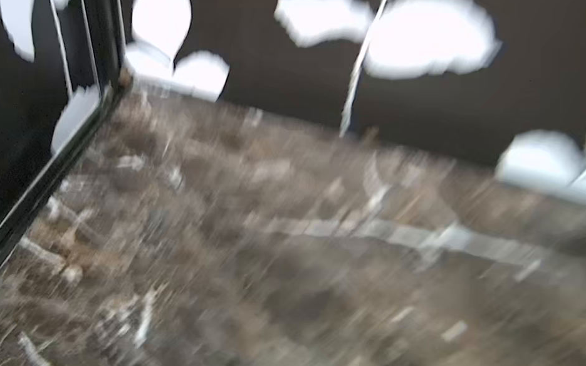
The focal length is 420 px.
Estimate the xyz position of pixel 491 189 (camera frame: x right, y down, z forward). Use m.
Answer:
(0.184, 0.004, 0.473)

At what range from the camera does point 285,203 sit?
0.41m

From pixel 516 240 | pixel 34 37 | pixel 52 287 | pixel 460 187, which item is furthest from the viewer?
pixel 460 187

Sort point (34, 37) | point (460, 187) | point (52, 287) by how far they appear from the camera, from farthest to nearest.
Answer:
point (460, 187), point (34, 37), point (52, 287)

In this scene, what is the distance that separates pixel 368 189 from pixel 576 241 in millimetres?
176

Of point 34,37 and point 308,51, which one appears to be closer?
point 34,37

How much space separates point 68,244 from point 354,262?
24.7 cm

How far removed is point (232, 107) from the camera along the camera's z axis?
0.49 m

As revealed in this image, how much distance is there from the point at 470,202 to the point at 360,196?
10.4cm

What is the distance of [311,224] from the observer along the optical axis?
1.327 ft

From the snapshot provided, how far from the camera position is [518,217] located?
1.498 feet

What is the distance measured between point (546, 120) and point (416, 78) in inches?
4.74

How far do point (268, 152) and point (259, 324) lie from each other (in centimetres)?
17.6

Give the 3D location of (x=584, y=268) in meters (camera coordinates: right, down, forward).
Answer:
(0.235, 0.065, 0.432)

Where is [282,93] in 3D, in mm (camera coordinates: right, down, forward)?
(-16, -97, 489)

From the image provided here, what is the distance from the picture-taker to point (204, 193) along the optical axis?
0.40 metres

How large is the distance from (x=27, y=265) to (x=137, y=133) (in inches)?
6.80

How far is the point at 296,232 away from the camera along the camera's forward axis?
39.4 centimetres

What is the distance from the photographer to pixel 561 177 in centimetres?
50.4

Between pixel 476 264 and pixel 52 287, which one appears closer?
pixel 52 287

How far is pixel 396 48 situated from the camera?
1.430ft

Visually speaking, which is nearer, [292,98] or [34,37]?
[34,37]

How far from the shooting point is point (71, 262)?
32.8 cm
